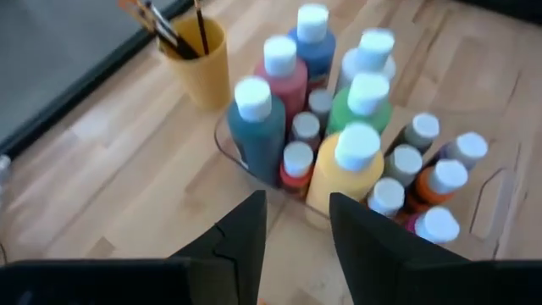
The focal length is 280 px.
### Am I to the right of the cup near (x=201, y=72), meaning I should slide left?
Yes

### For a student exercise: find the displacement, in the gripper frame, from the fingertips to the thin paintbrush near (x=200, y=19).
Left by 0.10 meters, up by 0.10 meters and forward by 0.26 meters

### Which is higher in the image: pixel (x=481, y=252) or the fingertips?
The fingertips

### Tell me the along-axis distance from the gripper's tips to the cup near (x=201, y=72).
0.25 meters

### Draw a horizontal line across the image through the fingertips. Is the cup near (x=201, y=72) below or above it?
Above

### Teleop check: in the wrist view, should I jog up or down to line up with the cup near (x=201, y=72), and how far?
Up by 0.04 meters

